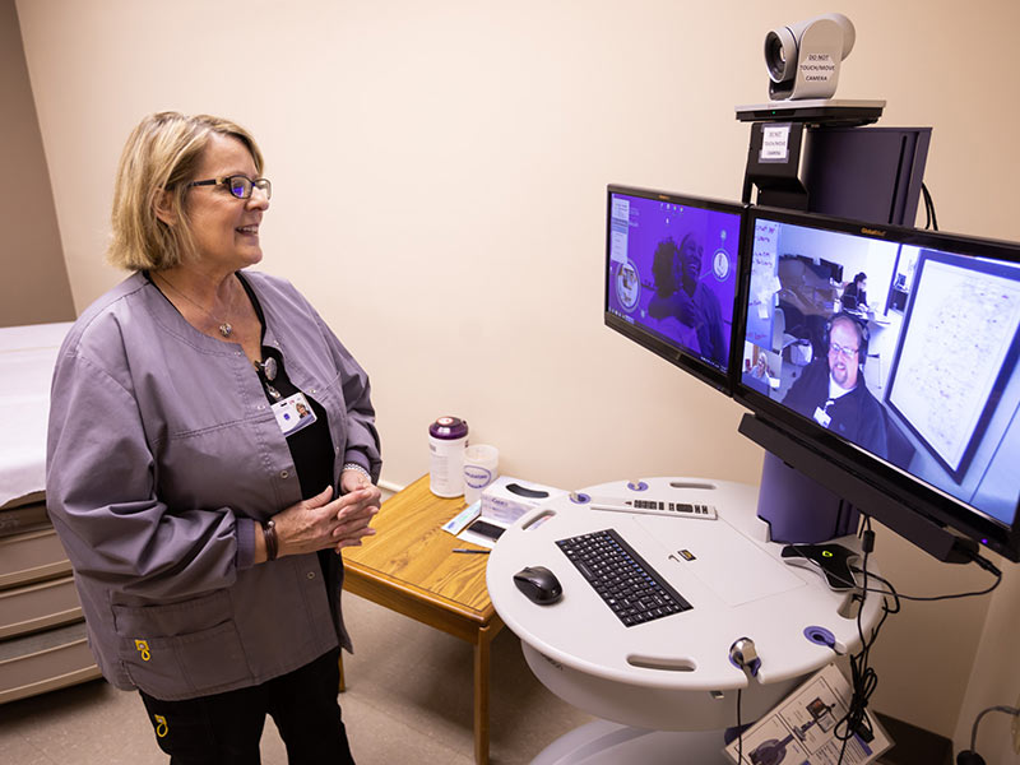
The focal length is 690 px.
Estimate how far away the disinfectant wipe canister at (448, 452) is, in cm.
236.9
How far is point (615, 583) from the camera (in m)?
1.36
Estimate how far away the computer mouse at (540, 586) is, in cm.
131.4
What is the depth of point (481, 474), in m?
2.32
